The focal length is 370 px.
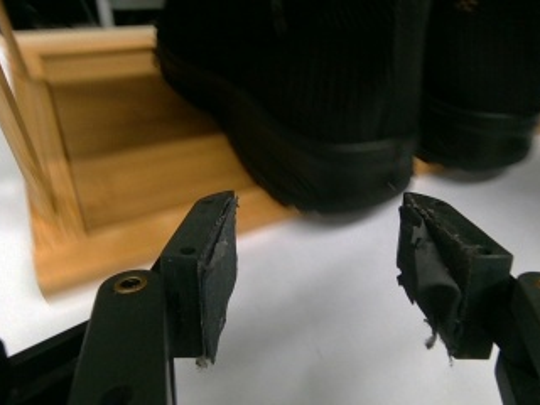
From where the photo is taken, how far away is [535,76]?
0.198 meters

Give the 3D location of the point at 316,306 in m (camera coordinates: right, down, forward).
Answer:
(0.021, 0.046, 0.162)

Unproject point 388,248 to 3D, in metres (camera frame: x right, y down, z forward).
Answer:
(0.063, 0.025, 0.191)

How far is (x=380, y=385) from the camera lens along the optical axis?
14.0cm

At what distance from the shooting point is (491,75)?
0.661 feet

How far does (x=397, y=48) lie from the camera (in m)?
0.140

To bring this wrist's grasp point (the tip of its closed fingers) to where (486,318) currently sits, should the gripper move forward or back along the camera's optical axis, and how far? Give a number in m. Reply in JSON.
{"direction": "back", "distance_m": 0.040}

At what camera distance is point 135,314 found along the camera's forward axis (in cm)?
6.2

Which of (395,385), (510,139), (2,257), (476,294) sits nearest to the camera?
(476,294)

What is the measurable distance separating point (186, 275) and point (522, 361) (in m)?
0.065

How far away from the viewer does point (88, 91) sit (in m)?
0.258

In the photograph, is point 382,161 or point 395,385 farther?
point 382,161

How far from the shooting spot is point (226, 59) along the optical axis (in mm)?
214

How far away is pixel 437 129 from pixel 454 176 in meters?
0.037

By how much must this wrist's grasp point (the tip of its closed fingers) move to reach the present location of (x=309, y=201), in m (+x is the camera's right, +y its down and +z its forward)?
(0.004, -0.008, 0.065)

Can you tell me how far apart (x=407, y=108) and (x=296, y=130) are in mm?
50

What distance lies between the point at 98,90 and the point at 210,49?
9.1 centimetres

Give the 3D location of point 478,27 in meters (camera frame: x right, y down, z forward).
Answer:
(0.117, -0.098, 0.199)

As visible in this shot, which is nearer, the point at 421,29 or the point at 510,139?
the point at 421,29

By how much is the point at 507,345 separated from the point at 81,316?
14.6 centimetres

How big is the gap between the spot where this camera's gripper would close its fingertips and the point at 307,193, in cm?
6.5

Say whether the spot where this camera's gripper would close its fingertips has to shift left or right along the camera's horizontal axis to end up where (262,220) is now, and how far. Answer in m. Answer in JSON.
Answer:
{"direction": "left", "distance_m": 0.019}

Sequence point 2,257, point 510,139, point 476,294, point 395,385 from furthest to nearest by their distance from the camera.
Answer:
point 510,139 → point 2,257 → point 395,385 → point 476,294

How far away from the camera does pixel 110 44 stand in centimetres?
30.8

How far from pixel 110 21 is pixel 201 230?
161.7 cm

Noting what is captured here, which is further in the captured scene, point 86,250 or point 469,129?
point 469,129

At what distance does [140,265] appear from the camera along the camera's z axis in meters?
0.165
